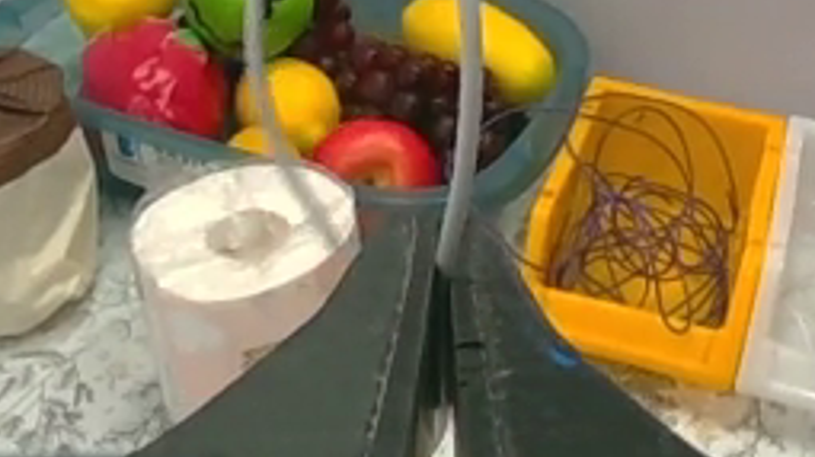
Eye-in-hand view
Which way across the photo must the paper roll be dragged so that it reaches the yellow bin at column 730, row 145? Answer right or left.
right
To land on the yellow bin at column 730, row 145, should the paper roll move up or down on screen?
up
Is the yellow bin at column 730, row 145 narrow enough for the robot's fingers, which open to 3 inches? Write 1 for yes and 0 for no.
0
